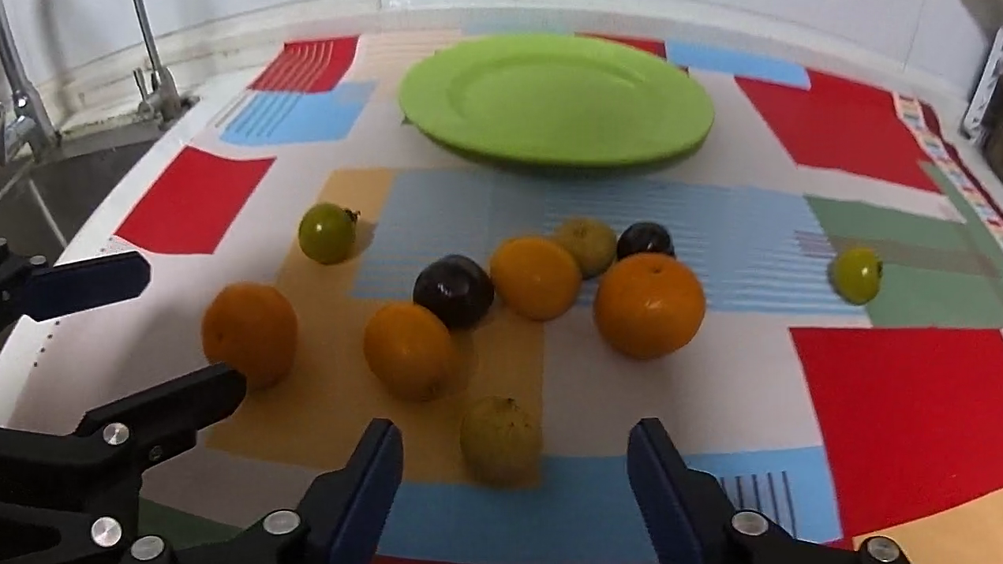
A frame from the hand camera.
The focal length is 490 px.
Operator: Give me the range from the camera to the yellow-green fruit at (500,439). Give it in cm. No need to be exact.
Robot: 14 cm.
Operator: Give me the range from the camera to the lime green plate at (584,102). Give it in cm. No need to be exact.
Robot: 33 cm.
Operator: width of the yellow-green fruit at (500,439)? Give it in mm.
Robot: 26 mm.
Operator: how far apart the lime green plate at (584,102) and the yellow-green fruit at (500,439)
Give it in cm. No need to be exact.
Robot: 26 cm.
